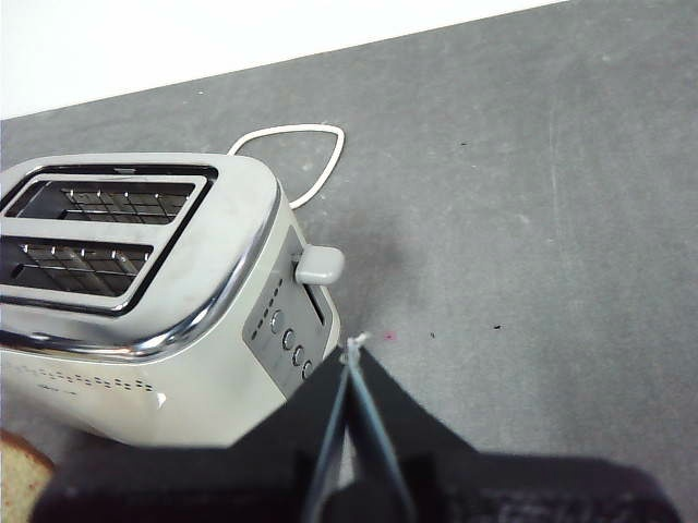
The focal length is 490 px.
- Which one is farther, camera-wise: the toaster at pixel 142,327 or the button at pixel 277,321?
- the button
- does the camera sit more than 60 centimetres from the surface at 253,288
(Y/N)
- N
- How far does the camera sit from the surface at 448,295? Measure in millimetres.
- 430 millimetres
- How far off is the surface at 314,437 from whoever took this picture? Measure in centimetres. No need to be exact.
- 8 centimetres
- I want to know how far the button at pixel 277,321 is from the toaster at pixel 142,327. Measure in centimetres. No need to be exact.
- 8 centimetres
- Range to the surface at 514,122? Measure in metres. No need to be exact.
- 0.56 metres
